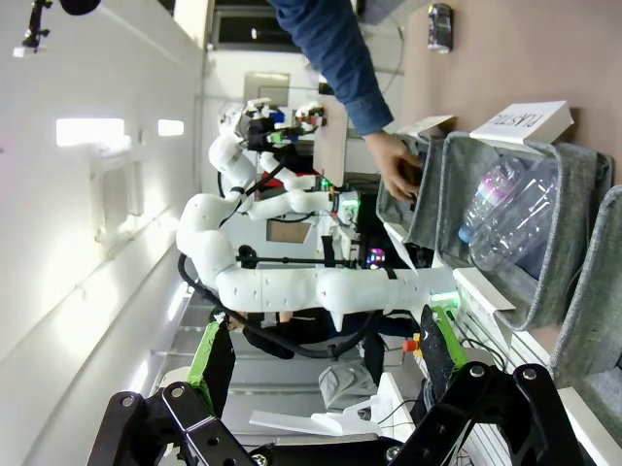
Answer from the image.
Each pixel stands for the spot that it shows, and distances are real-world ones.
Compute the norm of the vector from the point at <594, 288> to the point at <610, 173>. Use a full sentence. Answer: distance from the point at <594, 288> to the point at <610, 173> is roughly 0.14 m
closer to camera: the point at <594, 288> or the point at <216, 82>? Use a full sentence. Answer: Comparing how far the point at <594, 288> and the point at <216, 82> are from the camera, the nearer is the point at <594, 288>.
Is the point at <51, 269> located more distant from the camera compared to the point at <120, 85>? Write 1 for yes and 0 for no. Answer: 0
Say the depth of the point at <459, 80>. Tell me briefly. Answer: The point at <459, 80> is at a depth of 0.61 m.
